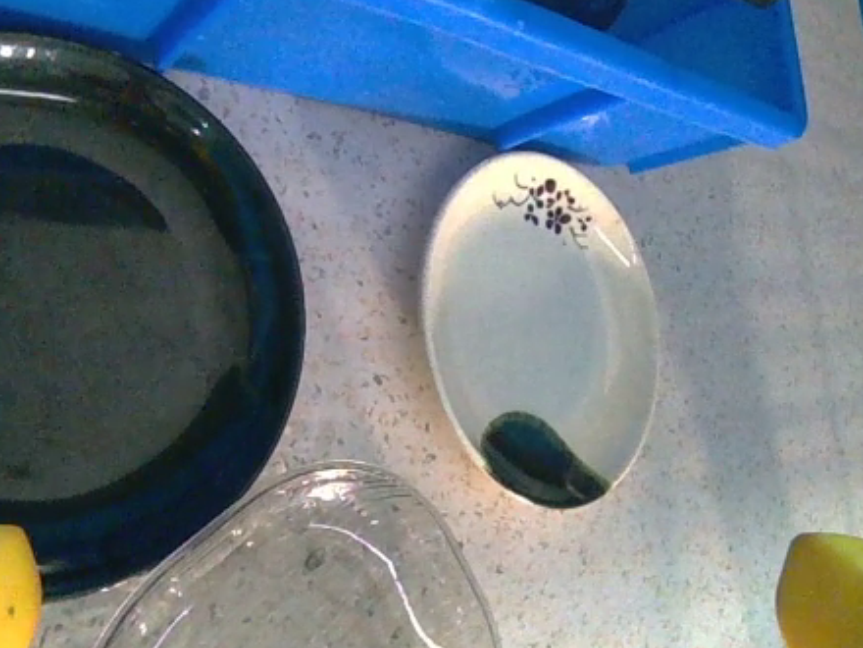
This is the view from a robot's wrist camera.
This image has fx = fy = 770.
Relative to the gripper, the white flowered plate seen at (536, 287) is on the right.
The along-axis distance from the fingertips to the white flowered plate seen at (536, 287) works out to 241 millimetres.
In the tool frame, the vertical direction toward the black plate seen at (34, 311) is down.
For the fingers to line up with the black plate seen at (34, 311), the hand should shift 103 millimetres to the left.
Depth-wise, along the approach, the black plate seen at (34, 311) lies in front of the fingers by 115 millimetres.
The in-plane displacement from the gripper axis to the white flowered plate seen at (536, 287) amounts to 58 millimetres to the right and 82 millimetres down.
